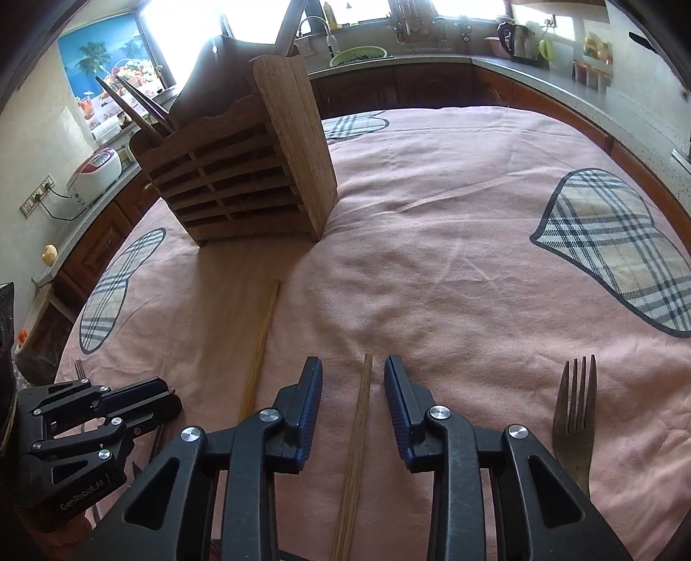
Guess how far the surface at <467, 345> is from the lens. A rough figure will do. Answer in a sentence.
That's 11 cm.
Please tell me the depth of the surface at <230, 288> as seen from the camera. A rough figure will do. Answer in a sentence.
The camera is 17 cm from the surface at <230, 288>.
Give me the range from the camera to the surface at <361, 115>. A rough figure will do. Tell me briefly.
35 cm from the camera.
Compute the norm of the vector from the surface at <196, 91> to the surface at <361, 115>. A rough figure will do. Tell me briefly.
Somewhere around 32 cm.
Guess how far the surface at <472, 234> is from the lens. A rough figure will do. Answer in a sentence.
It's 15 cm away.
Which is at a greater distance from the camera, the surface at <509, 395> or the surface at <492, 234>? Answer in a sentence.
I think the surface at <492, 234>.
